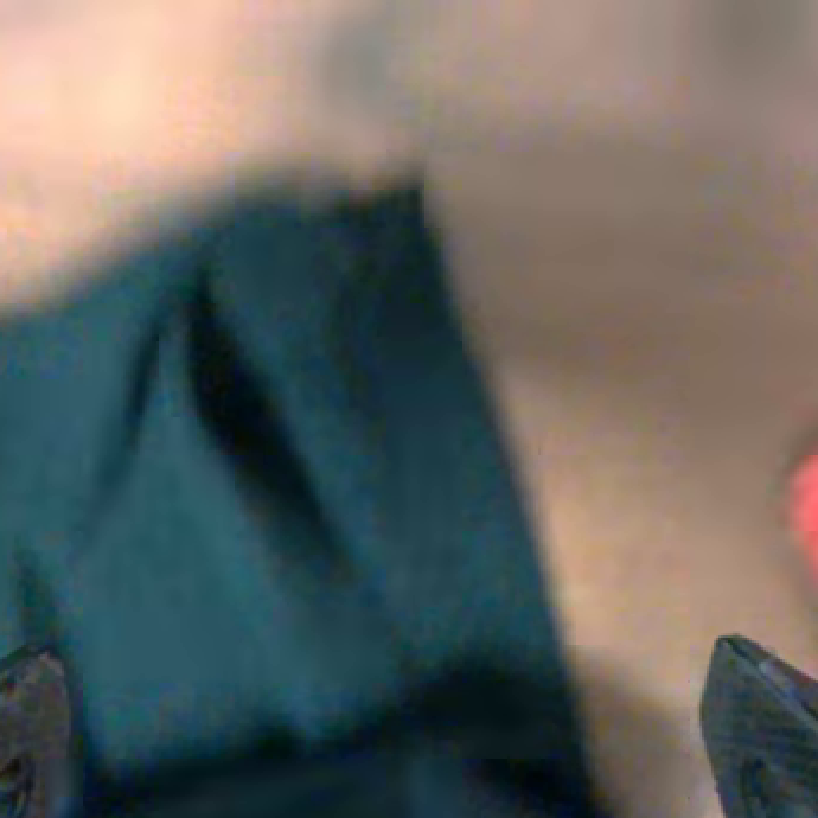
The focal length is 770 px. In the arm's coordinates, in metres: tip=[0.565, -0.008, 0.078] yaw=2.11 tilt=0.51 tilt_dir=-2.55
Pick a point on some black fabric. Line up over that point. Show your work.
Black fabric: at (167, 477)
Where the gripper would land: (390, 605)
Error right in the image ≈ -0.053 m
Error up in the image ≈ 0.029 m
Image right, in the arm's axes = (cos(yaw), sin(yaw)) = (cos(2.11), sin(2.11)) = (-0.513, 0.858)
Image up, in the arm's axes = (-sin(yaw), cos(yaw)) = (-0.858, -0.513)
Move = error right × image right + error up × image up = -0.053 × (-0.513, 0.858) + 0.029 × (-0.858, -0.513) = (0.002, -0.060) m
New position = tip + move = (0.565, -0.008) + (0.002, -0.060) = (0.567, -0.068) m
Distance to move = √(0.002² + (-0.060)²) = 0.060 m
Lined up to begin with (within 0.02 m)? 0.060 ≥ 0.02, so no
